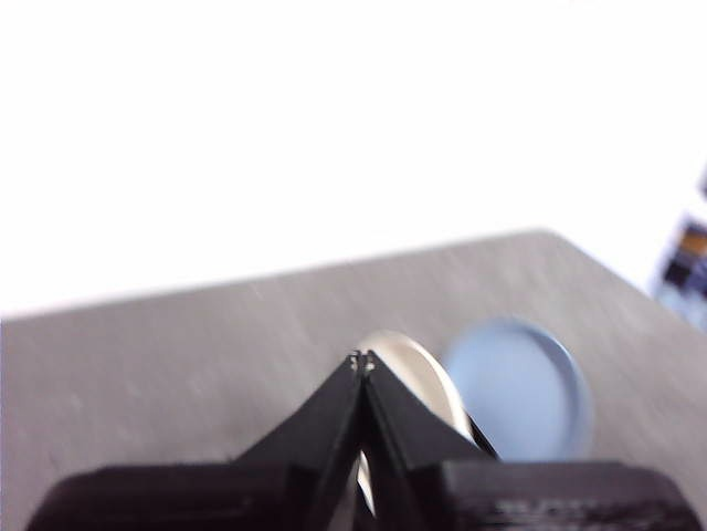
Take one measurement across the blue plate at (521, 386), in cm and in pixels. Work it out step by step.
Physical span ≈ 14.3 cm
Opposite edges: (474, 420), (577, 367)
Span in pixels = √((577 - 474)² + (420 - 367)²) = 116 px
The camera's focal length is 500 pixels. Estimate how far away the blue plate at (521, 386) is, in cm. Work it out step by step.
Depth = focal length · physical span / span in pixels = 500 · 14.3 / 116 = 61.6 cm
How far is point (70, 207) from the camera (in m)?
0.707
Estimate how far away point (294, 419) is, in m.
0.093
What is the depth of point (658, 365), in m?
0.833
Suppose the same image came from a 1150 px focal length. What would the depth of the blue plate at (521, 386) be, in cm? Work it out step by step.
Depth = focal length · physical span / span in pixels = 1150 · 14.3 / 116 = 141.8 cm
